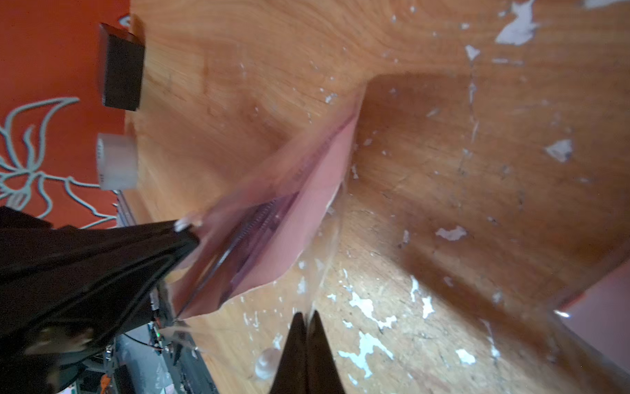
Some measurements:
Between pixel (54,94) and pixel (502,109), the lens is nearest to pixel (502,109).
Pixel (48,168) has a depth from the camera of 433 millimetres.
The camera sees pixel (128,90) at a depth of 359 millimetres.
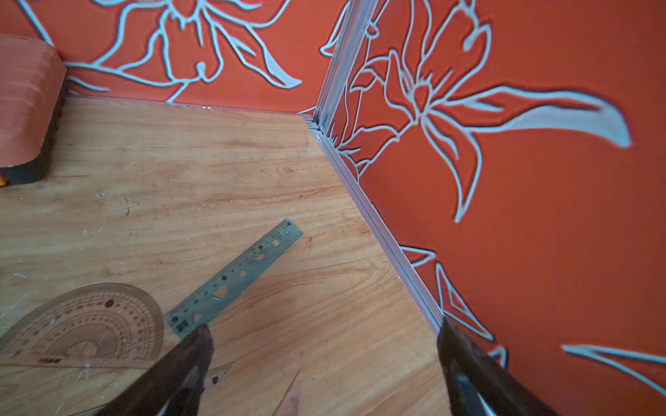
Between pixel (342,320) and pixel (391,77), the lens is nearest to pixel (342,320).
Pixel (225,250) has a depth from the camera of 258 millimetres.
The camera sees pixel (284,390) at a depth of 198 millimetres.
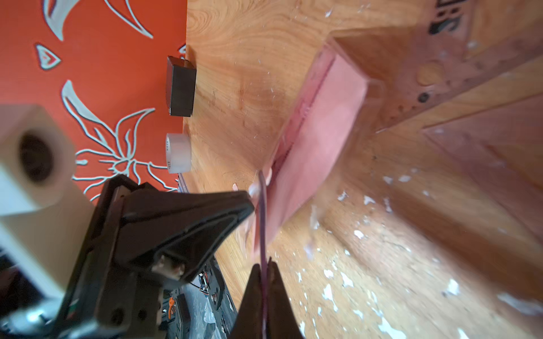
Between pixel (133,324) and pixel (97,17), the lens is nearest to pixel (133,324).
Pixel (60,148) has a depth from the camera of 90 millimetres.
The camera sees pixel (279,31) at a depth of 177 millimetres.
